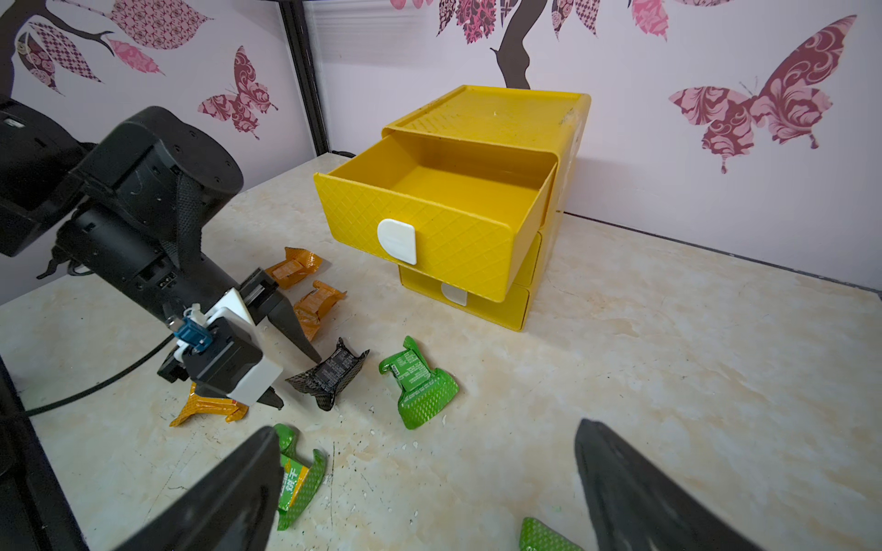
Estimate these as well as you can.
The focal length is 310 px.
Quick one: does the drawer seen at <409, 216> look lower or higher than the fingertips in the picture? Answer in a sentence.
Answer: In the picture, the drawer seen at <409, 216> appears higher than the fingertips.
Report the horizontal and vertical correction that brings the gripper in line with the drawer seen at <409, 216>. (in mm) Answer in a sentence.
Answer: Shift 19 mm to the left and 12 mm up.
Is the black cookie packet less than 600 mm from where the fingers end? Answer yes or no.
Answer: Yes
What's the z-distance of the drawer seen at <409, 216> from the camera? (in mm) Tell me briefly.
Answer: Looks like 241 mm.
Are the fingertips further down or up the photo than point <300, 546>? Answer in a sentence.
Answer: The fingertips are further up in the photo.
